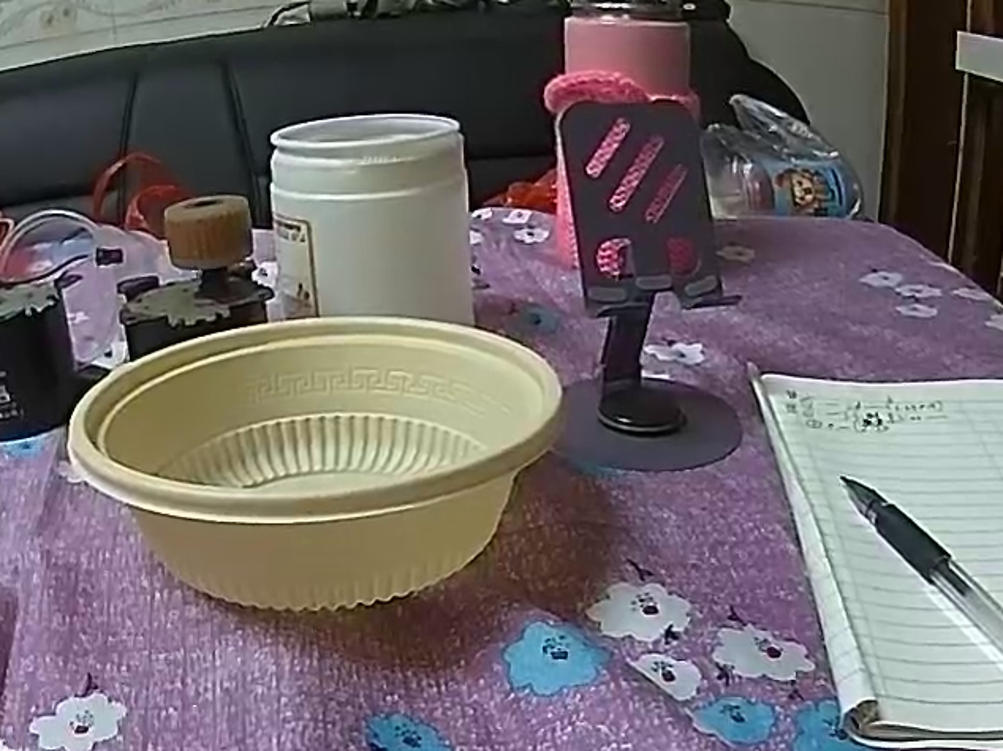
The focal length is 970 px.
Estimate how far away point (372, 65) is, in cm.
135.8
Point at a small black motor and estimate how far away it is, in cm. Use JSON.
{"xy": [0, 362], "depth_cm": 38.4}
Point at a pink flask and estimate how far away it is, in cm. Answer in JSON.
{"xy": [625, 46], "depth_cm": 44.6}
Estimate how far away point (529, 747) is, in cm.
22.5
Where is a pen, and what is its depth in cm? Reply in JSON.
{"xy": [912, 543], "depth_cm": 26.5}
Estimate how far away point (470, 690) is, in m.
0.245
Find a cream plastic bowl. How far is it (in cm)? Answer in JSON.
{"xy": [317, 457], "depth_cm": 33.5}
